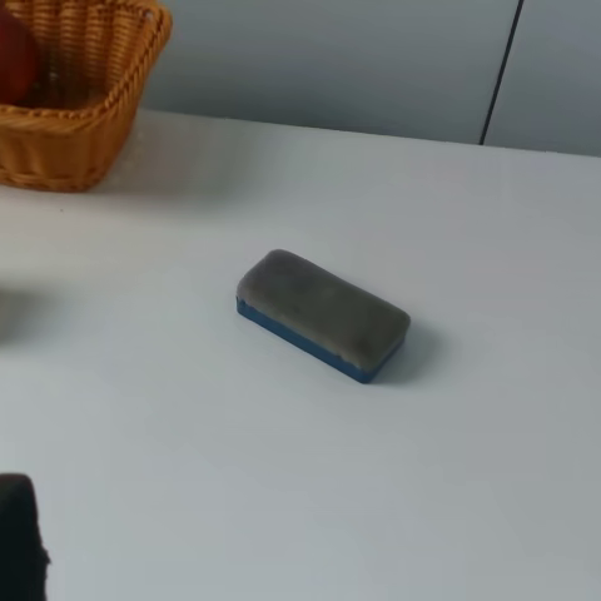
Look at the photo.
> How long is a straight line from the fingertips to the grey-and-blue eraser? (Unit: mm) Tell me briefly.
Roughly 363 mm.
